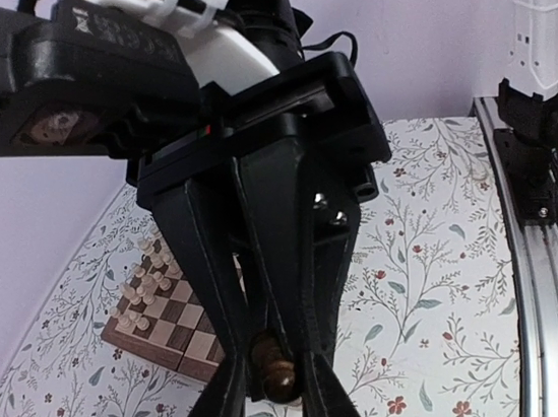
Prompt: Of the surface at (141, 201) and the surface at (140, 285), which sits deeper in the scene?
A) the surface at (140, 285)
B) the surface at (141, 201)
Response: A) the surface at (140, 285)

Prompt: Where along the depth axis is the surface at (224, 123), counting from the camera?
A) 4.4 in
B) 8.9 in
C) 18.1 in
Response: A) 4.4 in

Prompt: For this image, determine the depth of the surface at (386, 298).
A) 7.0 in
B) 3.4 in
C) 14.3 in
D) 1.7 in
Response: C) 14.3 in

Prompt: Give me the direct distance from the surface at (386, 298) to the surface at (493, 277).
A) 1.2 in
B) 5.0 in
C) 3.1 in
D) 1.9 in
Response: B) 5.0 in

